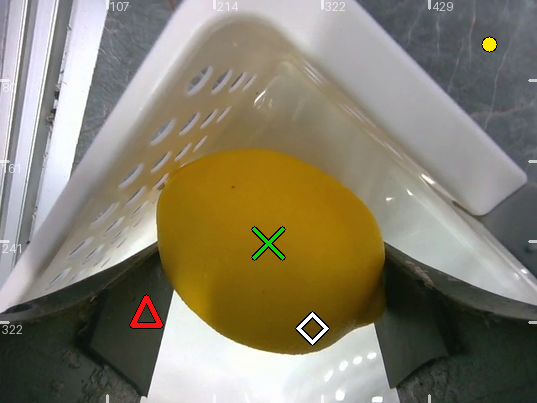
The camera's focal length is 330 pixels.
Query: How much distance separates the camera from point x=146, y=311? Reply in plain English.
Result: Looks like 111 millimeters.
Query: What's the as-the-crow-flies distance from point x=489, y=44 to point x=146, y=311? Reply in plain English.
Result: Around 156 millimeters, point to point.
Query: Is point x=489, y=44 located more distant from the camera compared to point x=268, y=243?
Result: yep
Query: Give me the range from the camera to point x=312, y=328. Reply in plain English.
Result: Looks like 101 millimeters.
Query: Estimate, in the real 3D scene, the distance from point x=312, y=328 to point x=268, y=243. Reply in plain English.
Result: It comes to 30 millimeters.
